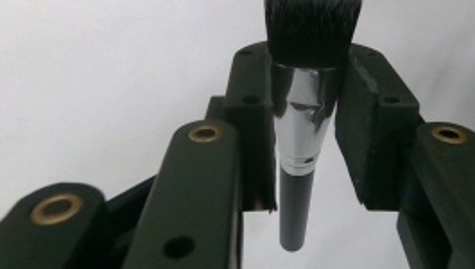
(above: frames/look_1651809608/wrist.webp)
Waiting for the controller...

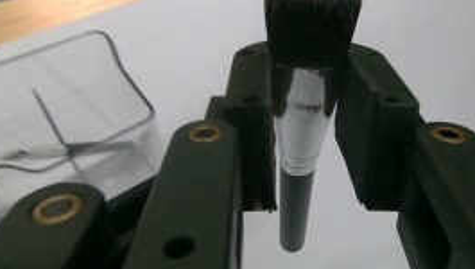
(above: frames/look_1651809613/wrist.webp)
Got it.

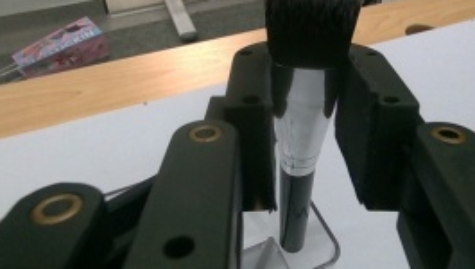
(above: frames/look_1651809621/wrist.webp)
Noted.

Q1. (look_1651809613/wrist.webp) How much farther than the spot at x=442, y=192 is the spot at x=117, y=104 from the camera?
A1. Around 18.3 cm

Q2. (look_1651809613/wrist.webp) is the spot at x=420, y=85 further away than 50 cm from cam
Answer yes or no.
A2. No

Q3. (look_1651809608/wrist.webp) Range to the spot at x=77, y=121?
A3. Around 29.1 cm

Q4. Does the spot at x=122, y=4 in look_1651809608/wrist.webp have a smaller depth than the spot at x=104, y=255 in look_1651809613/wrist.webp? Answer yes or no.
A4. No

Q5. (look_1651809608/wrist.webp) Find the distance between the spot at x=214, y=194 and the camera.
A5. Around 6.5 cm

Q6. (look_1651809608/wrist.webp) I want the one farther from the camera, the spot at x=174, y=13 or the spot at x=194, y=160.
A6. The spot at x=174, y=13

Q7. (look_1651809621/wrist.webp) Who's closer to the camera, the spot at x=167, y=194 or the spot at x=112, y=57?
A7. The spot at x=167, y=194

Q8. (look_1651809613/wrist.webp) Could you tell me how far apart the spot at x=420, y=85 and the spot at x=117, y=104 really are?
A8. Around 25.2 cm

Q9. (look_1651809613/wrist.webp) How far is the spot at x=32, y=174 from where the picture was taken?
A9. Around 17.6 cm

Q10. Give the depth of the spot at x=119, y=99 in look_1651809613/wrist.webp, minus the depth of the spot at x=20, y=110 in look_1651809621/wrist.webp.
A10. -14.8 cm

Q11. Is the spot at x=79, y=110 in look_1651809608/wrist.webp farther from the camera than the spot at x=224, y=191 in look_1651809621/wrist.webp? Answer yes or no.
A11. Yes

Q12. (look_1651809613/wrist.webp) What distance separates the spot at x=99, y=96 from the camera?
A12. Around 24.2 cm

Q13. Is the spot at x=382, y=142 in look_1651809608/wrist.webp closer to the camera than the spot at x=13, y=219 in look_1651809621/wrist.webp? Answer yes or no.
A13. No

